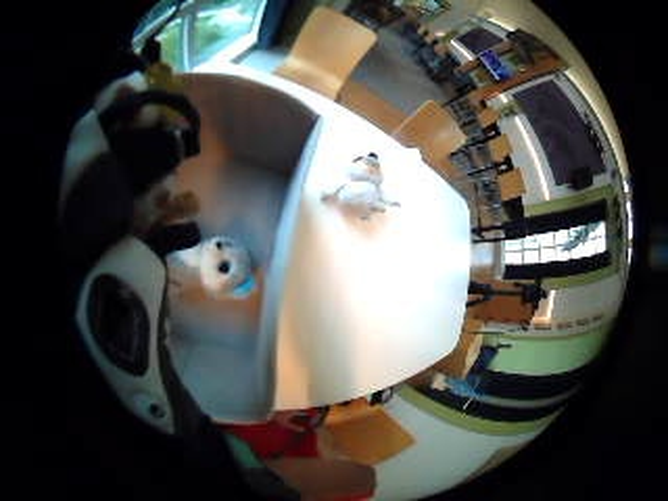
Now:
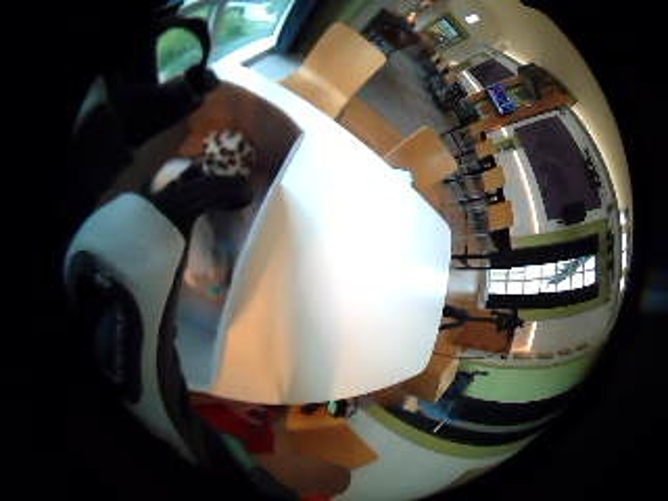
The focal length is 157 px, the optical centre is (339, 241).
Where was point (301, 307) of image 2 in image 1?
[338, 304]
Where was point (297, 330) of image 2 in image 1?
[336, 328]
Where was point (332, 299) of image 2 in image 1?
[367, 290]
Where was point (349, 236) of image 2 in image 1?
[376, 224]
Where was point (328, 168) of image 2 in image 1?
[344, 153]
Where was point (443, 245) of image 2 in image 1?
[464, 220]
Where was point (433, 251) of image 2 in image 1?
[458, 229]
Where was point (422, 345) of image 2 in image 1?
[452, 324]
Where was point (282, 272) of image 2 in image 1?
[314, 270]
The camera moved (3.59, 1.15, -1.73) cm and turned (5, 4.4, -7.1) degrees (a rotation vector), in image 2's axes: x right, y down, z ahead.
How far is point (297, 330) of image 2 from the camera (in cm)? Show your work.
Match in image 1: (336, 328)
Lens distortion: too large to triangulate
Depth by eye ≈ 29.5 cm
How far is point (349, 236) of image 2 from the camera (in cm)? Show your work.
Match in image 1: (376, 224)
Lens distortion: small
Corrected for the turn = (376, 224) rotated by (-5, -4.4, 7.1) degrees = (364, 242)
Parallax in x = 364 - 349 = 15 px
Pixels from centre = 364 - 339 = 25 px
Depth = (focal length * move right - pixels from centre * move ahead) / parallax = (157 * 3.59 - 25 * (-1.73)) / 15 = (563.63 - (-43.25)) / 15 = 606.88 / 15 = 40.5 cm
